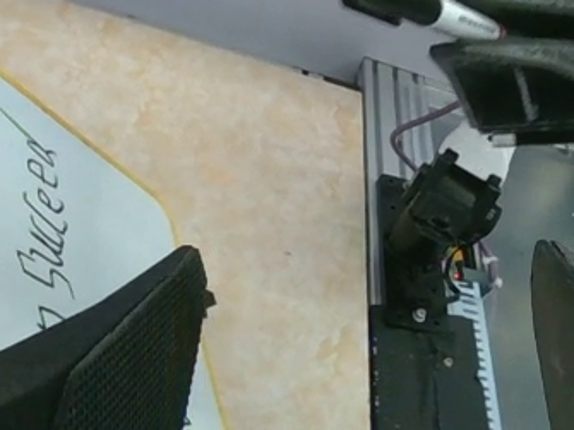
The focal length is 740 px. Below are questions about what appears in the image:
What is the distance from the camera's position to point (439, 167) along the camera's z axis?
682mm

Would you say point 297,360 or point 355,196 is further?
point 355,196

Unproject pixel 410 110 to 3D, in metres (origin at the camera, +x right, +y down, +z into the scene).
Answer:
(0.164, -0.138, 0.959)

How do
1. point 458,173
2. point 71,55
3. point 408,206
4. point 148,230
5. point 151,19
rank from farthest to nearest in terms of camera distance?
point 151,19 > point 71,55 > point 408,206 > point 458,173 > point 148,230

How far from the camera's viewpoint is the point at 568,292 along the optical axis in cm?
11.6

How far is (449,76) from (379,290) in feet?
1.717

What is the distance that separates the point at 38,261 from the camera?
452 mm

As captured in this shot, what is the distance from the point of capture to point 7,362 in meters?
0.094

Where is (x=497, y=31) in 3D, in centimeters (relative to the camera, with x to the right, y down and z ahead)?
(6.7, -5.9, 22.8)

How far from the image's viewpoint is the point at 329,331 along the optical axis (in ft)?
2.330

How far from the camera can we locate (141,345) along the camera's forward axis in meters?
0.109

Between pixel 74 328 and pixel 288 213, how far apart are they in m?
0.684

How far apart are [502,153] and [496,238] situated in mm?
213

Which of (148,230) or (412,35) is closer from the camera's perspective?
(148,230)

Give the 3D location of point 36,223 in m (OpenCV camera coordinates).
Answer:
(-0.151, 0.004, 0.472)

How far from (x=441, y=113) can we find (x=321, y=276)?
319mm

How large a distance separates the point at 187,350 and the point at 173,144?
0.673 m

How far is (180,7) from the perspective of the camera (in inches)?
37.15

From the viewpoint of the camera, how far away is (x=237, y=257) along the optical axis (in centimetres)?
72.9

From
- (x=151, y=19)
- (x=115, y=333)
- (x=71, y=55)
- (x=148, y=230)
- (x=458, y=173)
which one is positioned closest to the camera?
(x=115, y=333)

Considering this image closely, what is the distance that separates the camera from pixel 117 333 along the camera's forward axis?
100mm

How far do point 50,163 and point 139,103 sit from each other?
305 mm

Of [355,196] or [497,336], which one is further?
[355,196]
